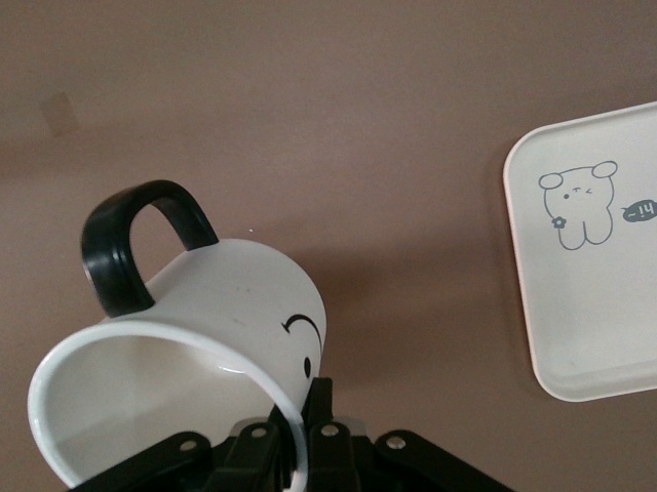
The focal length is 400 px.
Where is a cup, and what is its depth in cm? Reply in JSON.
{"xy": [231, 345], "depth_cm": 11.9}
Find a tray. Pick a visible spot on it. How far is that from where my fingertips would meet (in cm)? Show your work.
Where the fingertips would meet: at (306, 400), depth ≈ 16.4 cm
Tray: at (580, 176), depth ≈ 30.1 cm
Ahead = object depth − fingertip depth = 30.1 − 16.4 = 13.7 cm
Right of the fingertips ≈ 20.0 cm
Down from the fingertips ≈ -11.9 cm
Distance = √(ahead² + right² + down²) = √(13.7² + 20.0² + (-11.9)²) = 27.0 cm
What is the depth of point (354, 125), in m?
0.303
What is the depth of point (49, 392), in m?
0.135
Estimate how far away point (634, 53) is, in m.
0.290
